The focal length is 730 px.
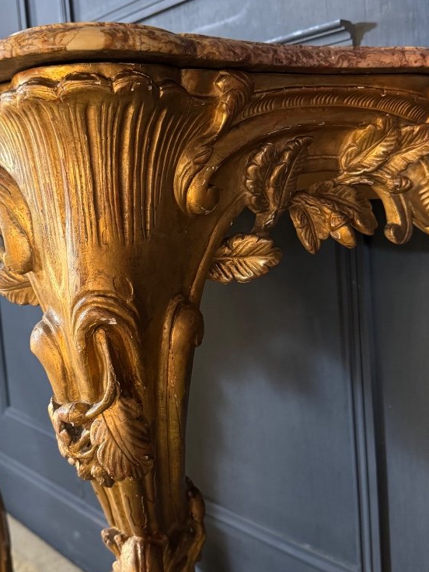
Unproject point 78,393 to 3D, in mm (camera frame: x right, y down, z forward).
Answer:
(-126, 99, 672)

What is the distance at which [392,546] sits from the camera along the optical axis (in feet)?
3.73

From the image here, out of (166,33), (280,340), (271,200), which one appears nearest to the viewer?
(166,33)

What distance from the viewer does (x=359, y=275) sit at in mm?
1103

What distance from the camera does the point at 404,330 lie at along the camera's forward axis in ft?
3.49

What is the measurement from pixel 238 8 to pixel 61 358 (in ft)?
2.60

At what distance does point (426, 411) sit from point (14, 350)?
4.64 ft

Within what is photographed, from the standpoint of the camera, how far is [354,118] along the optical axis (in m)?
0.76

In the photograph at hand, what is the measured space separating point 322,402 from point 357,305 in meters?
0.19

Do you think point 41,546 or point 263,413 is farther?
point 41,546

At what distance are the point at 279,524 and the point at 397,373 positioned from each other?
41 centimetres

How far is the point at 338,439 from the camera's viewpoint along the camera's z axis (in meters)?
1.19

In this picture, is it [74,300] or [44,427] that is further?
[44,427]

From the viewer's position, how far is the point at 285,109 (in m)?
0.70

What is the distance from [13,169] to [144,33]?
7.1 inches

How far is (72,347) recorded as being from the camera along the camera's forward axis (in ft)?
2.10

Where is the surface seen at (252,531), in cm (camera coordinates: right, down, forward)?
(7, 46, 137)

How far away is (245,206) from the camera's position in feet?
2.35

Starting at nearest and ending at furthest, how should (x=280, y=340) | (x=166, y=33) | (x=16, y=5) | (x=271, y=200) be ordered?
(x=166, y=33) → (x=271, y=200) → (x=280, y=340) → (x=16, y=5)

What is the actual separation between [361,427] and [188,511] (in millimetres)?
430

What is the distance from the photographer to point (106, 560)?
1836 mm

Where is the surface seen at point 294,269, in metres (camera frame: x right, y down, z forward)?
(0.13, -0.03, 1.21)

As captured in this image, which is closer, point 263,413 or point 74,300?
point 74,300
